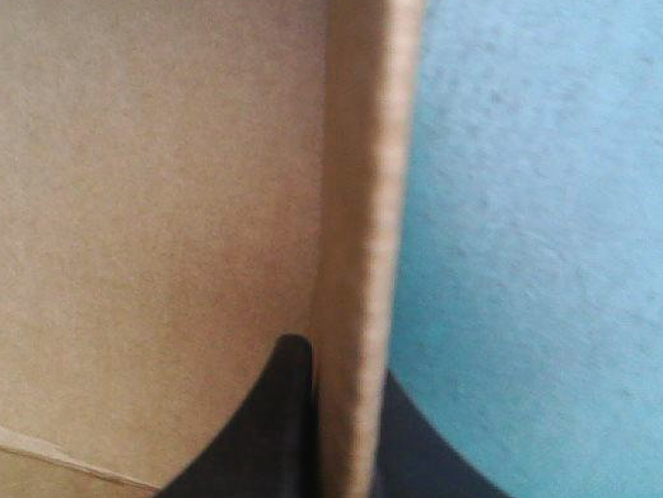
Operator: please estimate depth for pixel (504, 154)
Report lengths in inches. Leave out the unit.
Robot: 9.1
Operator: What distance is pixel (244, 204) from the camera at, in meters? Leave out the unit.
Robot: 0.164
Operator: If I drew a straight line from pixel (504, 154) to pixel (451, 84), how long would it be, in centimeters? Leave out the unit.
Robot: 3.2
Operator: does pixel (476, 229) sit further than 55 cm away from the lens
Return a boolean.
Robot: False
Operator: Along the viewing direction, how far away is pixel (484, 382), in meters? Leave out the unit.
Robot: 0.230
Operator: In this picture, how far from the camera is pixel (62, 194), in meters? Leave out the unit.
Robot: 0.163
